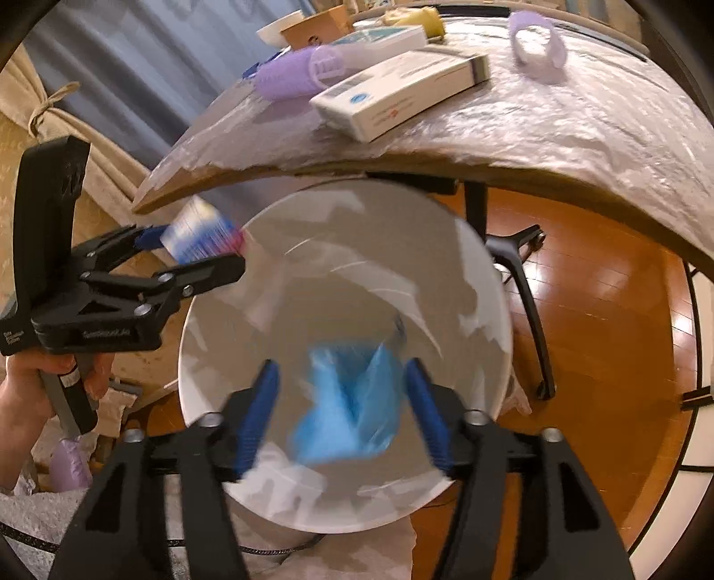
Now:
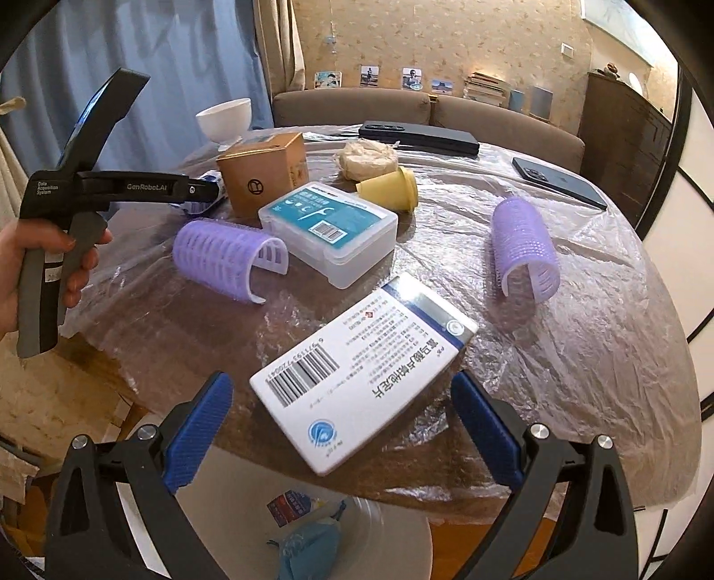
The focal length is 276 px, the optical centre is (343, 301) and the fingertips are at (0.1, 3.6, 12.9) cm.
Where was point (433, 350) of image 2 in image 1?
[446, 60]
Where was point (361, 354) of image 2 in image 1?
[392, 68]
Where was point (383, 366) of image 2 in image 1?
[407, 69]
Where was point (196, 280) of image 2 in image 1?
[276, 97]
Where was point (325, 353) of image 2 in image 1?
[365, 74]
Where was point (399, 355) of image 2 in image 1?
[420, 64]
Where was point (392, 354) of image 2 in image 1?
[415, 64]
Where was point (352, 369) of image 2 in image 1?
[384, 74]
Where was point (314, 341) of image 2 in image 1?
[358, 74]
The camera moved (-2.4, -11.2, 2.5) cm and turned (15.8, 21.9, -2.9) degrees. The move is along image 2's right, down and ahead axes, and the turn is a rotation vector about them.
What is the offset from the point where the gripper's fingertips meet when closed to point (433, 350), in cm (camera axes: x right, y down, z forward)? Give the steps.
Same point in image 1: (446, 60)
Lens distortion: too large to triangulate
Estimated depth ≈ 11.3 cm
Right of the camera = (x − centre x) × depth / focal length = (433 − 343) × 11.3 / 276 = 3.7 cm
Down from the camera = (y − centre y) × depth / focal length = (350 − 301) × 11.3 / 276 = 2.0 cm
Offset = (right, down, depth) − fingertips = (3.7, 2.0, 11.3) − (0.1, 3.6, 12.9) = (3.6, -1.6, -1.6) cm
Would closing now pinch that exact spot? no
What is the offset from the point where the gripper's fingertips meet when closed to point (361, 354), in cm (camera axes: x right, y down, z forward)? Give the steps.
Same point in image 1: (392, 68)
Lens distortion: too large to triangulate
Estimated depth ≈ 11.4 cm
Right of the camera = (x − centre x) × depth / focal length = (361 − 343) × 11.4 / 276 = 0.7 cm
Down from the camera = (y − centre y) × depth / focal length = (354 − 301) × 11.4 / 276 = 2.2 cm
Offset = (right, down, depth) − fingertips = (0.7, 2.2, 11.4) − (0.1, 3.6, 12.9) = (0.6, -1.4, -1.5) cm
Would closing now pinch that exact spot? maybe
